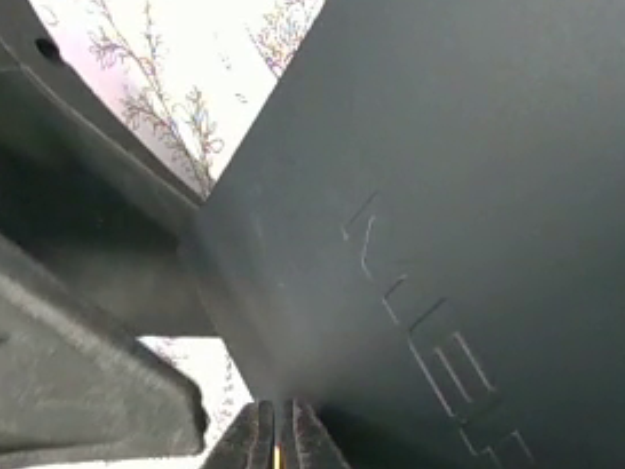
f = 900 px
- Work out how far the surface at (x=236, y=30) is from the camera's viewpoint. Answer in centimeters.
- 18.5 centimeters
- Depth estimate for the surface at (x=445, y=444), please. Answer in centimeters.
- 12.2 centimeters
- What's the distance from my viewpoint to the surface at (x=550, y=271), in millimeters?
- 102 millimeters
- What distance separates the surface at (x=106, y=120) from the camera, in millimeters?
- 192 millimeters
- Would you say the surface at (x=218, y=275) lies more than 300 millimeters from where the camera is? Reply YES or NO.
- NO
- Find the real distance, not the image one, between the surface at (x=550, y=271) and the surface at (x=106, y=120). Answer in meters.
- 0.117 meters
